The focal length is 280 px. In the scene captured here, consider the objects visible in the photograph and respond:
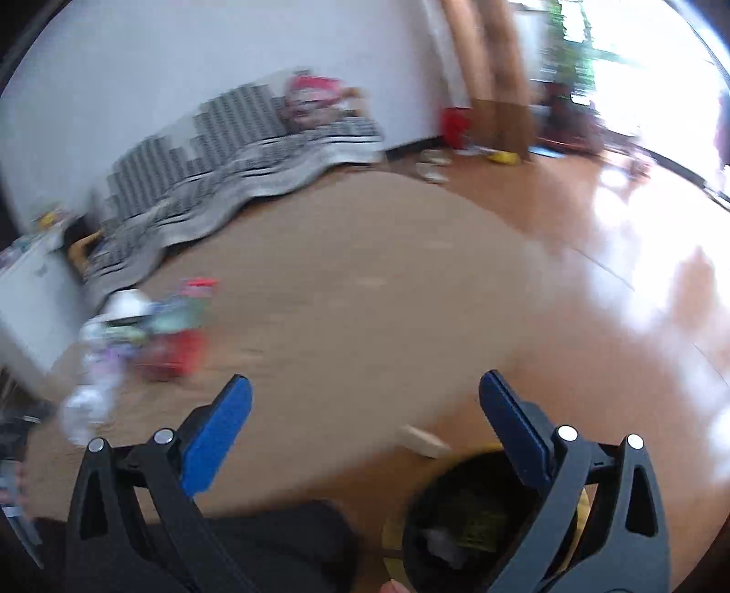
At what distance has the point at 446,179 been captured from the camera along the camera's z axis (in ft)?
4.966

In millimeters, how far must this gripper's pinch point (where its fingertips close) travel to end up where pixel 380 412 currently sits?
75

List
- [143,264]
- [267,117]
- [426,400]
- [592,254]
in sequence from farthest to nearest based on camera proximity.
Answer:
1. [267,117]
2. [143,264]
3. [592,254]
4. [426,400]

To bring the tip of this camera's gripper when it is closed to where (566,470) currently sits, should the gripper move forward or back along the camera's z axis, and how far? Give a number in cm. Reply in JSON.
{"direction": "back", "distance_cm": 8.2}

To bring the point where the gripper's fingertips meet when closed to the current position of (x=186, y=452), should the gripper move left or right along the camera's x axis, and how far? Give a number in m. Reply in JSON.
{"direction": "left", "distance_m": 0.052}

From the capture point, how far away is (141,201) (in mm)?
1191

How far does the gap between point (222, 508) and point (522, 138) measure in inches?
84.24

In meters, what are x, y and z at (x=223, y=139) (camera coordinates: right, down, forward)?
(-0.834, -0.927, 1.273)

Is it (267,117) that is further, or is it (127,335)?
(267,117)

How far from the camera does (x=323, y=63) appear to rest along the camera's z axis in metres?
1.379

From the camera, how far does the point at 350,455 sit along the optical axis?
0.557ft

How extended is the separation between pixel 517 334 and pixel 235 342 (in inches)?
10.83

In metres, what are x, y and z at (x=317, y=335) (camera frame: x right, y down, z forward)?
(-0.046, 0.034, 0.258)

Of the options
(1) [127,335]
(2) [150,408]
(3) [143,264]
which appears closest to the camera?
(2) [150,408]

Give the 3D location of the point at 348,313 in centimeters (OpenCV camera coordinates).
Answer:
(-1.8, 1.3, 26.9)

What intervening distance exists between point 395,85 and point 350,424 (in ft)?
7.422

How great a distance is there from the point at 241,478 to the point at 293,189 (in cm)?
115.3

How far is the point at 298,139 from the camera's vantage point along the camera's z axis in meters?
1.064

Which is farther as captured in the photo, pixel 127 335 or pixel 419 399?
pixel 127 335

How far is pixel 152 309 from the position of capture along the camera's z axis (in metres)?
0.325

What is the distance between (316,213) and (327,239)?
0.105m

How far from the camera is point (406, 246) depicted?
0.326 meters

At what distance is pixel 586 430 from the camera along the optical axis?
1.467 ft

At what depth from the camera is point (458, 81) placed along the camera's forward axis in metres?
1.707

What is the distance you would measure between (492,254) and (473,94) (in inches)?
80.86

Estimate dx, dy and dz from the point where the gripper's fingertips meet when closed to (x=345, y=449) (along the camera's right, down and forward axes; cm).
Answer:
(-1.6, 6.8, 4.4)
